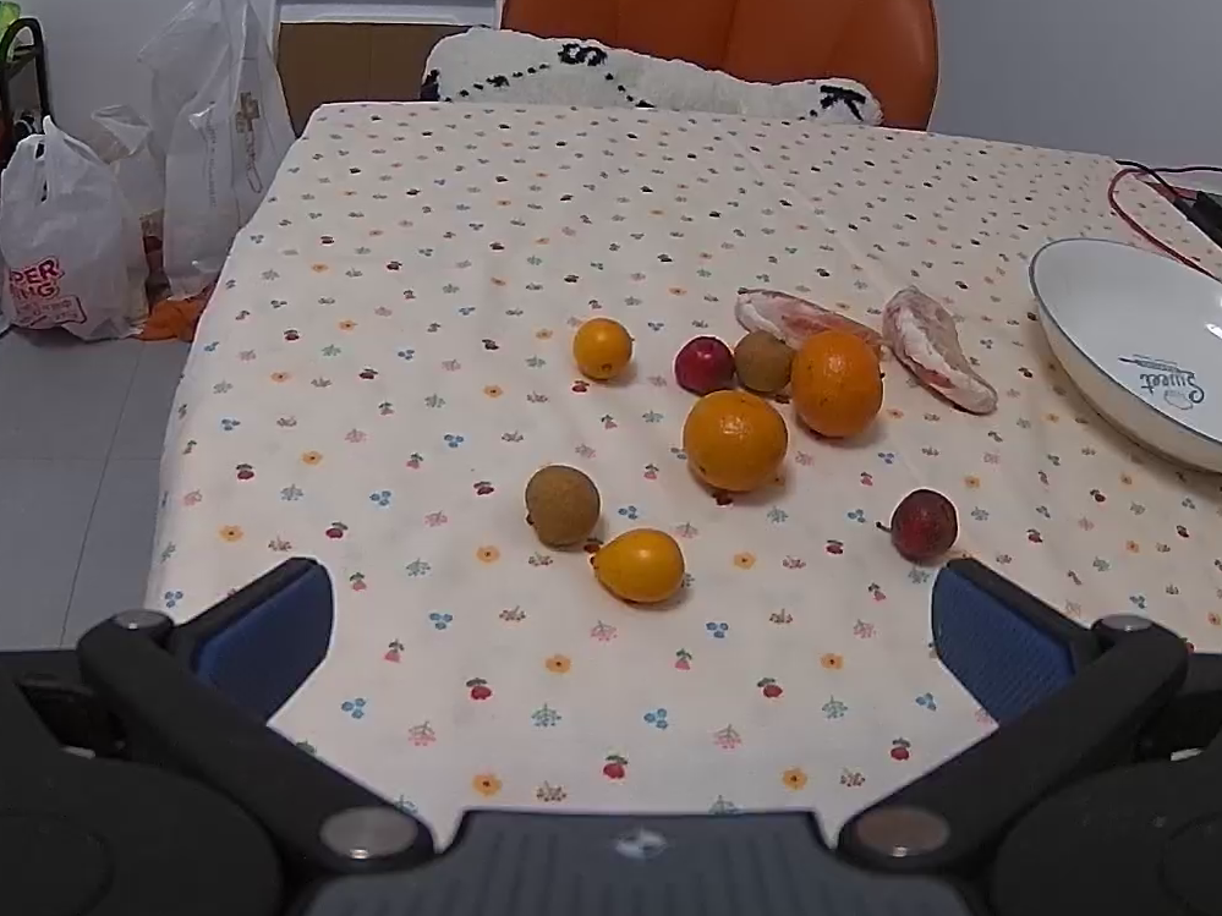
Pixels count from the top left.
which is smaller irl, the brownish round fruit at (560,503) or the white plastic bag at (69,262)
the brownish round fruit
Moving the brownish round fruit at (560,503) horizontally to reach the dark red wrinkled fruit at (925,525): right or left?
right
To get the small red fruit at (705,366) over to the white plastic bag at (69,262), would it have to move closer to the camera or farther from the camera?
farther
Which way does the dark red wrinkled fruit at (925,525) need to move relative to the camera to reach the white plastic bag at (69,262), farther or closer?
farther
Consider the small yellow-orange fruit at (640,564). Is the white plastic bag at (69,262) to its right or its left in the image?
left
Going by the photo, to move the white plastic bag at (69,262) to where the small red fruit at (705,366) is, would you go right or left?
right
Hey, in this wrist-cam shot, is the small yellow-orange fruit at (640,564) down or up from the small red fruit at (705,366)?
down
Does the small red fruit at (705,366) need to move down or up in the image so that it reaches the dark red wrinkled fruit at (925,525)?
down
